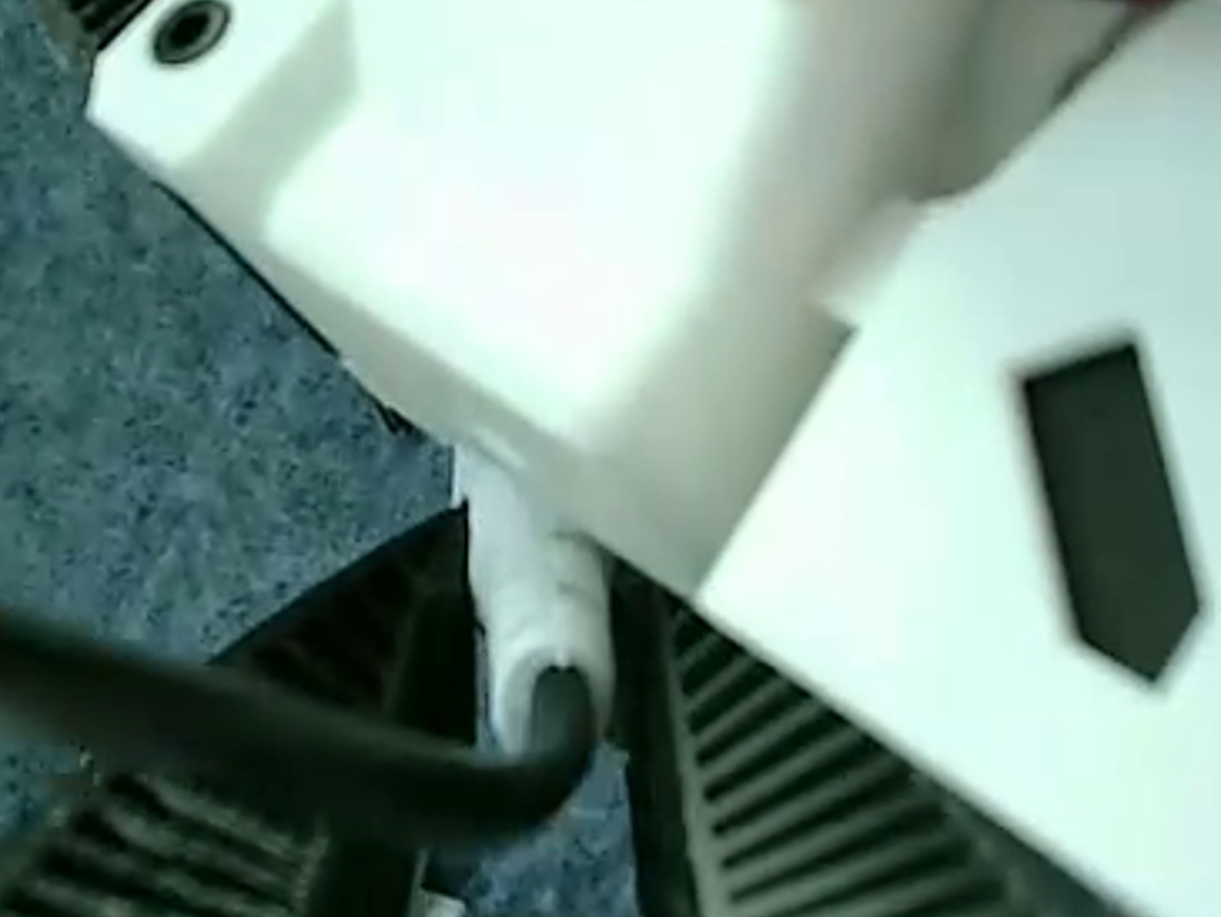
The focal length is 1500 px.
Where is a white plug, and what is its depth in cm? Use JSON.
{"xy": [526, 614], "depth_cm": 12.1}
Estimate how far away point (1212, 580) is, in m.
0.082
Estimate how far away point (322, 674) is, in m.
0.113
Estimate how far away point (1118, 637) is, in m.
0.083
